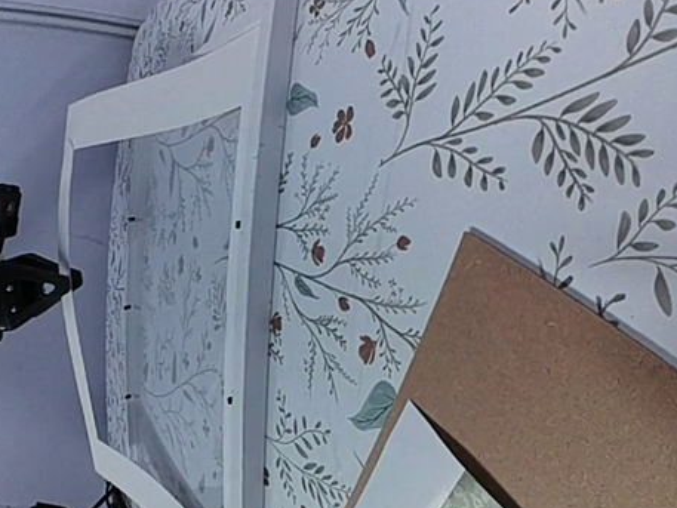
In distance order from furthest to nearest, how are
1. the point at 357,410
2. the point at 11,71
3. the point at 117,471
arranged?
the point at 11,71 > the point at 117,471 > the point at 357,410

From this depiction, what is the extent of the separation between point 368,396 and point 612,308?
0.11 m

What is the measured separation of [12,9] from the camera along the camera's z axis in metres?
0.62

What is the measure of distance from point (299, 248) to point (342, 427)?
0.09 metres

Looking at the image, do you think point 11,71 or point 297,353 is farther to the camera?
point 11,71

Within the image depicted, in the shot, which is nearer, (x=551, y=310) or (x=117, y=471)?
(x=551, y=310)

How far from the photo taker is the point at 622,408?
0.11 m

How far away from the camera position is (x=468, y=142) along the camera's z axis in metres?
0.16

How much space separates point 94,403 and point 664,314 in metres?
0.86

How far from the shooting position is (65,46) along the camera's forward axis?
0.70 metres

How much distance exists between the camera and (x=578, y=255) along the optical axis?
12.9 centimetres

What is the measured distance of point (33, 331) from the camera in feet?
2.36

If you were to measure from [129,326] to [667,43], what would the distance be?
575mm

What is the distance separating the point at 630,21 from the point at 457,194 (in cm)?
8.1

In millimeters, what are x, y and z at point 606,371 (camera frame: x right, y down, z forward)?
(71, 30, 117)

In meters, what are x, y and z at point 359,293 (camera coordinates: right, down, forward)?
(0.009, 0.017, 0.209)

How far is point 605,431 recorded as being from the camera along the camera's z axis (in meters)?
0.12

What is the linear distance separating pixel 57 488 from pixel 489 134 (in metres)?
0.94

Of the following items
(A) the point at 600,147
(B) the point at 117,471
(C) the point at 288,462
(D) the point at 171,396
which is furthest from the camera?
(B) the point at 117,471

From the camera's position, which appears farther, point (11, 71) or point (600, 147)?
point (11, 71)

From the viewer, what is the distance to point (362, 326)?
8.13 inches

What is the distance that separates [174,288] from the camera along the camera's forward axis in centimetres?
42.4

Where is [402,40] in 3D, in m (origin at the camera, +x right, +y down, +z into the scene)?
(0.026, -0.088, 0.194)
